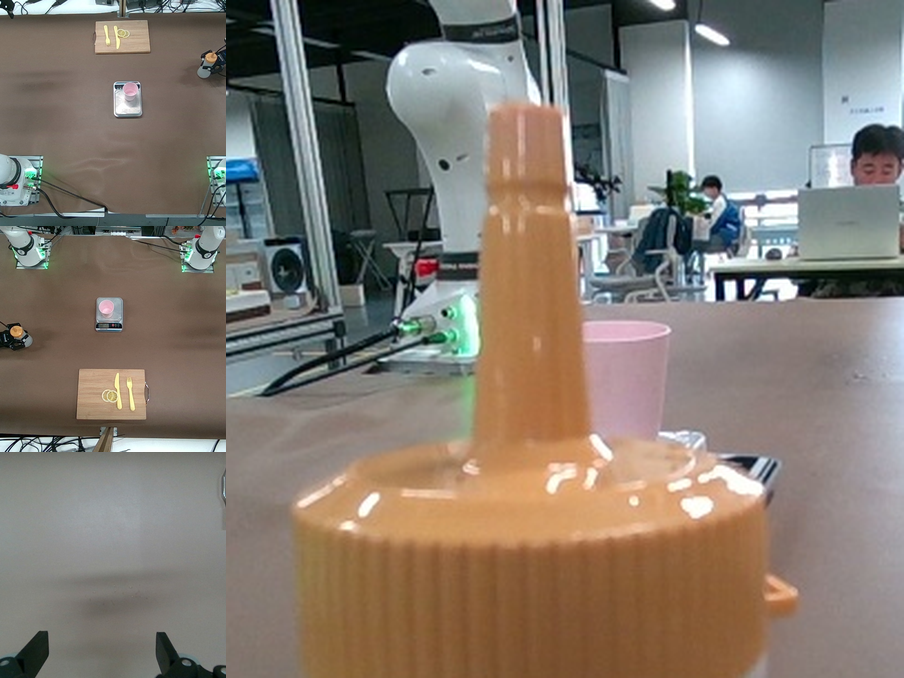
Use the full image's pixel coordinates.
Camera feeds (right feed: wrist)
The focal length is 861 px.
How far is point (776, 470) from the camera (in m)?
0.586
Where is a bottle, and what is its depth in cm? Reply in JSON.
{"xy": [530, 659], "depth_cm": 7.9}
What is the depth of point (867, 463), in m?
0.647
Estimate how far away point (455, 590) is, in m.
0.078
